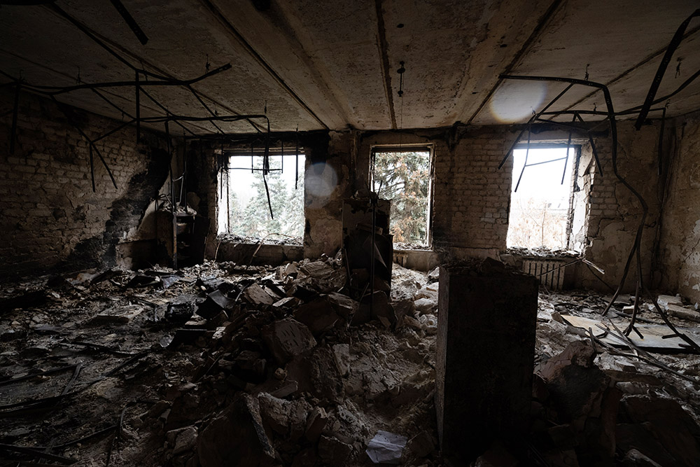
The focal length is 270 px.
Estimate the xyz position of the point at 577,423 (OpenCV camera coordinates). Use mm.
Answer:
(1361, 1133, 1623)

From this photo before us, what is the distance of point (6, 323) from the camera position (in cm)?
326

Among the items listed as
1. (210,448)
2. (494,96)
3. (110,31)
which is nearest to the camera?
(210,448)

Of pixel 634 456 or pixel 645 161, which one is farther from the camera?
pixel 645 161

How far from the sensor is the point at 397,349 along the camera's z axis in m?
2.76

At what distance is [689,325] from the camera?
3662 millimetres

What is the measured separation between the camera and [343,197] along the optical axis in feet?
19.2

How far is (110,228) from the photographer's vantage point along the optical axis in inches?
212

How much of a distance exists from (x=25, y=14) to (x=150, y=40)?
811mm

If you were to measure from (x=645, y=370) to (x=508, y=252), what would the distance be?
2.90 meters

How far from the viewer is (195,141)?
668cm

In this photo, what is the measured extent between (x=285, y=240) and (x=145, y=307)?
10.6 ft

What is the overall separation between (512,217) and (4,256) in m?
13.1

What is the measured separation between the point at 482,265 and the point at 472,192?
4.21 m

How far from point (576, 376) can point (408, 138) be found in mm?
4764

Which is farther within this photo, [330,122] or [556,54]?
[330,122]

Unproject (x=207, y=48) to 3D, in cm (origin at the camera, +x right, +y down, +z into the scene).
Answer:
(-138, -179, 263)

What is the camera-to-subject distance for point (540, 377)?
6.05 ft

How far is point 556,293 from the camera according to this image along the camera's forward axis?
496 cm

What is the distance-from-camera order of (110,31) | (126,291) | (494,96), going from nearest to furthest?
1. (110,31)
2. (494,96)
3. (126,291)

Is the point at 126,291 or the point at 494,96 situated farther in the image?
the point at 126,291

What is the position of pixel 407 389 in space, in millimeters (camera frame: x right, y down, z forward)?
(452, 1221, 2125)

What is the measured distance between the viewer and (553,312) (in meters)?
3.92
